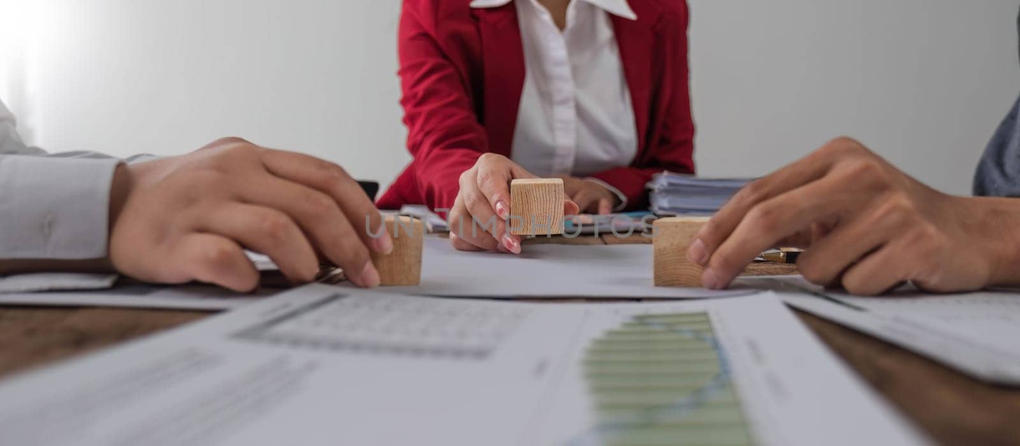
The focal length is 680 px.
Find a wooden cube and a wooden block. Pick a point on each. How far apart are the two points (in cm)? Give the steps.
Wooden cube: pixel (676, 250), depth ≈ 39.7 cm
Wooden block: pixel (402, 253), depth ≈ 39.4 cm
Offset in the image plane ≈ 15.8 cm
Depth offset = 39.7 - 39.4 = 0.3 cm
Straight-line distance = √(offset in the image plane² + depth offset²) = √(15.8² + 0.3²) = 15.8 cm
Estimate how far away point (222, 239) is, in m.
0.329
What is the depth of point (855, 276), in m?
0.364
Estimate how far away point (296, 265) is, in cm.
34.9
